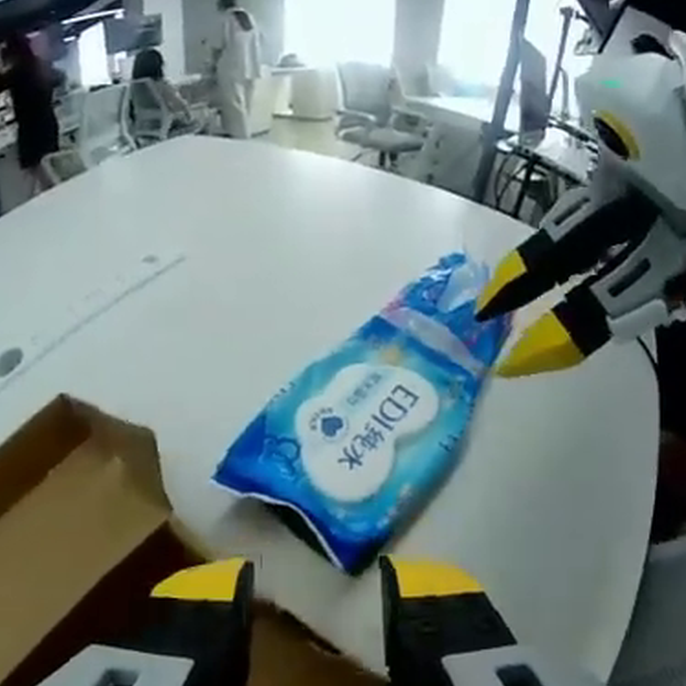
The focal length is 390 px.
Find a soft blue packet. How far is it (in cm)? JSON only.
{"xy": [354, 442], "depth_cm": 23.9}
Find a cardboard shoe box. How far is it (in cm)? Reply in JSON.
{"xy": [44, 580], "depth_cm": 13.4}
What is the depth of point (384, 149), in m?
2.092
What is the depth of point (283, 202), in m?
0.537
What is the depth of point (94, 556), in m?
0.139
